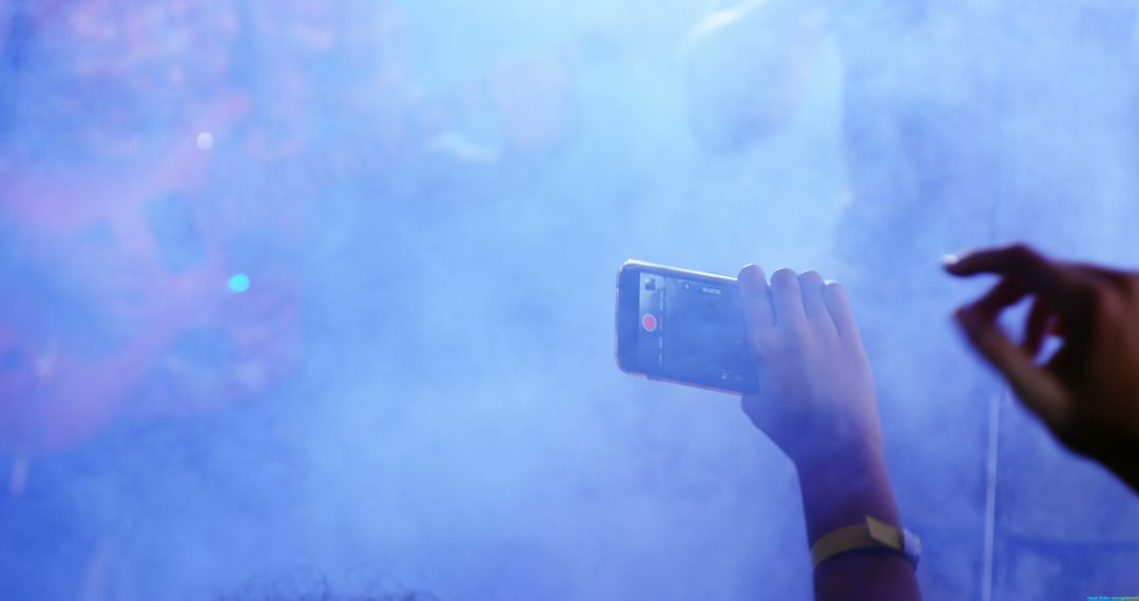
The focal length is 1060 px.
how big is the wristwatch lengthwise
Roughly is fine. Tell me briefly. It's about 5 cm long.
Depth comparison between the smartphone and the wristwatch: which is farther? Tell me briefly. I'd go with the smartphone.
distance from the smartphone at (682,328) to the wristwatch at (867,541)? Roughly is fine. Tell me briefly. roughly 21 cm
